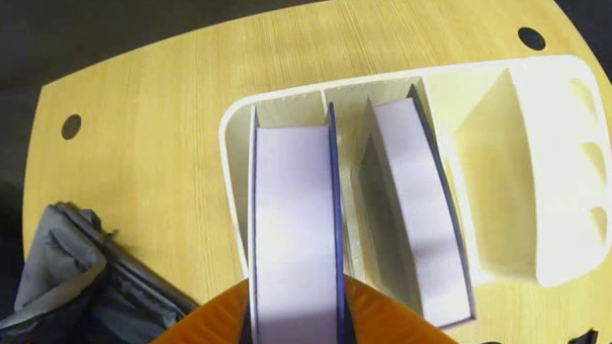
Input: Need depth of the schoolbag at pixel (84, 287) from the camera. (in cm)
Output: About 29.2 centimeters
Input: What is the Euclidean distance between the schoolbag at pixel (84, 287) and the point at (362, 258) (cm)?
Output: About 32.8 centimeters
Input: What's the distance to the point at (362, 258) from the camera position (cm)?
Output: About 35.2 centimeters
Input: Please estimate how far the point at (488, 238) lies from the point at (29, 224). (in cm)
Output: About 69.3 centimeters
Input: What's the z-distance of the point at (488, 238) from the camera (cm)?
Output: About 30.9 centimeters
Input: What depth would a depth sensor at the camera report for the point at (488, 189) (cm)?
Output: About 30.5 centimeters
